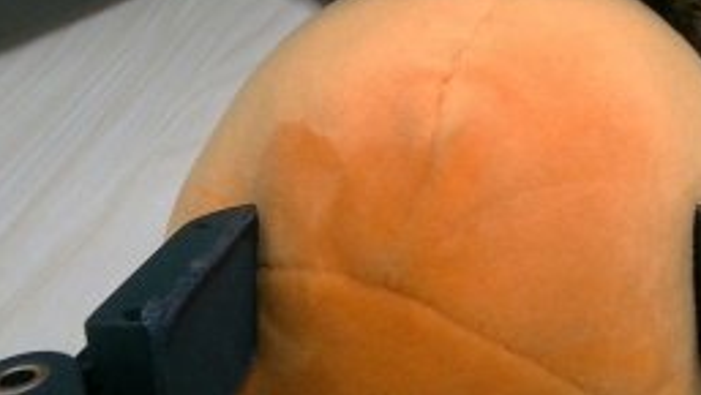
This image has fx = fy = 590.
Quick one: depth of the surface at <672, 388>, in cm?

7.3 centimeters

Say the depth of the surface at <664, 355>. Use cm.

7.3 centimeters

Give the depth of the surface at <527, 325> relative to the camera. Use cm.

7.2 centimeters

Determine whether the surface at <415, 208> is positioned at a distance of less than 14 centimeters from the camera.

Yes

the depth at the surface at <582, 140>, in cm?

7.7 centimeters

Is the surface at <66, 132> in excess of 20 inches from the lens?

No

